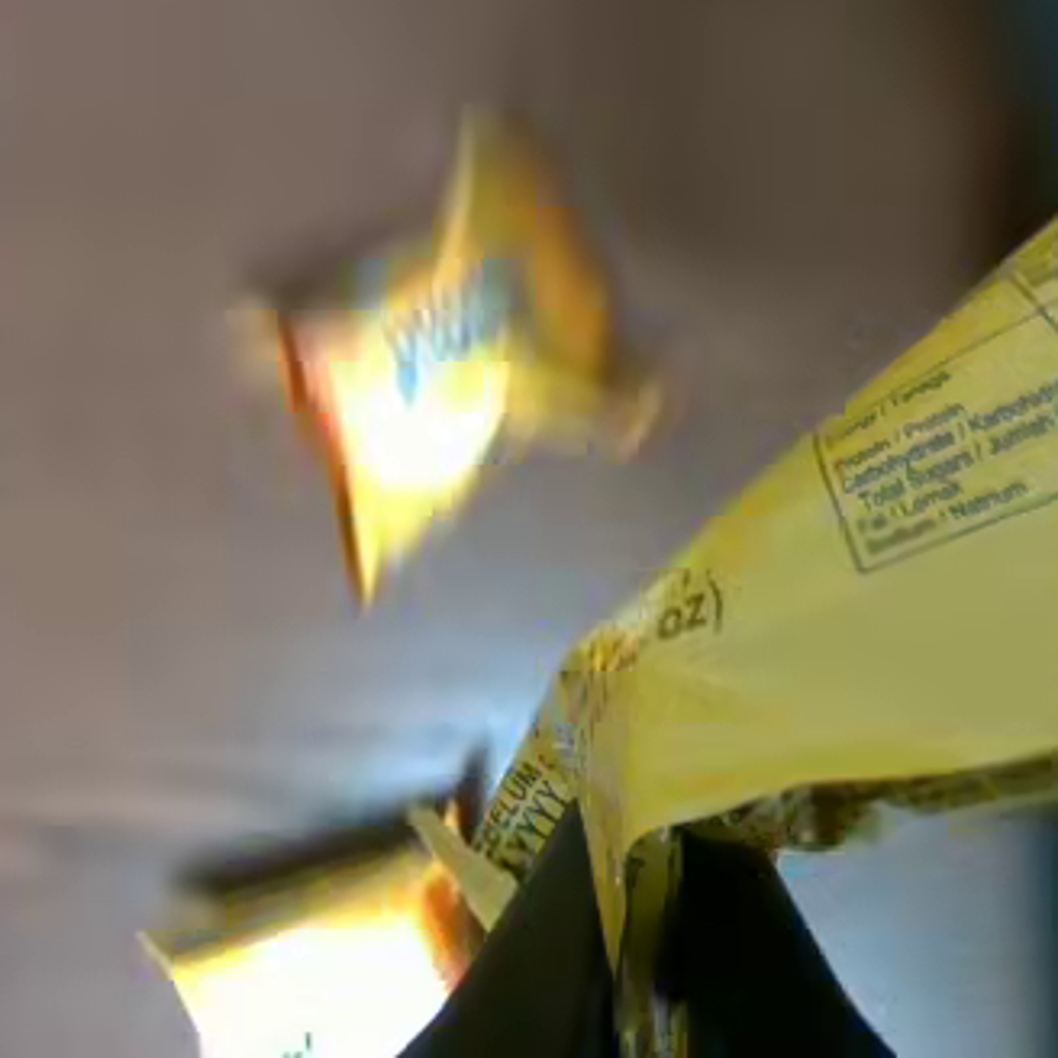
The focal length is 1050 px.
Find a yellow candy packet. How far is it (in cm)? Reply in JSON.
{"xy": [449, 346], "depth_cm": 18.8}
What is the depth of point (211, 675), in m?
0.235
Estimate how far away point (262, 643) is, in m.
0.234
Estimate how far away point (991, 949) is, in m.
0.239
